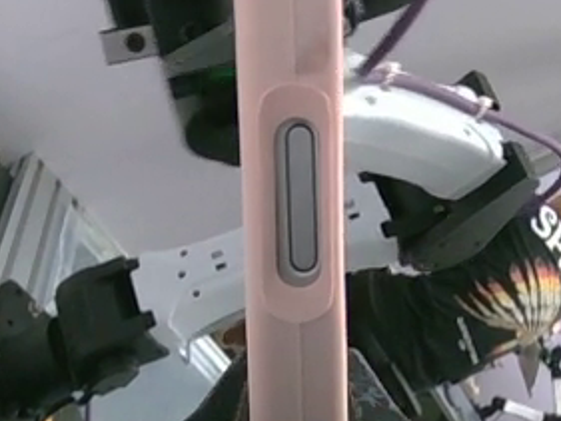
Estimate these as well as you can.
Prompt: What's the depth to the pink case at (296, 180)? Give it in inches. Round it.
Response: 4 in

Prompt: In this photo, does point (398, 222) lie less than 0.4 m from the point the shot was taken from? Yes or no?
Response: no

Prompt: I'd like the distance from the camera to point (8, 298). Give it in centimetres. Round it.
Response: 69 cm

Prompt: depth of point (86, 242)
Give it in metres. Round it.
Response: 0.88 m

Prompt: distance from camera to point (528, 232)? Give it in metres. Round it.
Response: 2.11 m

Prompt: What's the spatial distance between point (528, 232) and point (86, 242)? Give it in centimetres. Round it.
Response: 152 cm

